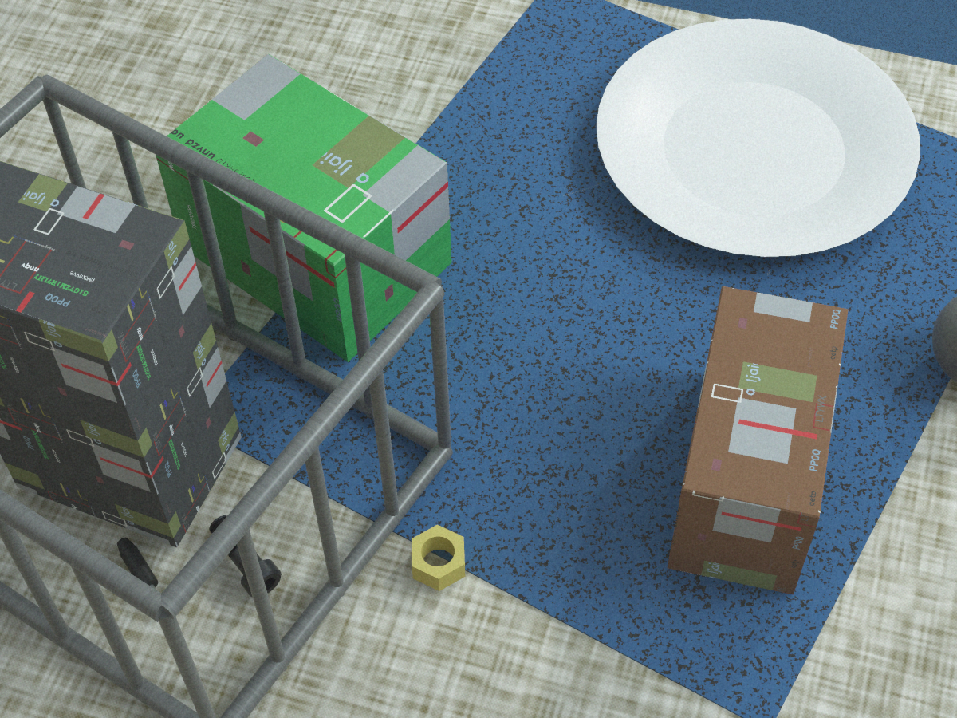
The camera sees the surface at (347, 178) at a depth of 80.3 centimetres.
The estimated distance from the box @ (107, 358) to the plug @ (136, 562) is 15.8 centimetres.
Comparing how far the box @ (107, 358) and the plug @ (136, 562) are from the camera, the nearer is the box.
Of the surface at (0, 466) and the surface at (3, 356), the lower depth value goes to the surface at (3, 356).
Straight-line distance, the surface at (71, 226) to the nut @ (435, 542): 23.5 centimetres.
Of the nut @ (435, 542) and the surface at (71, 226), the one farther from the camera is the nut @ (435, 542).
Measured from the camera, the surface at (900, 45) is 229.9 centimetres away.
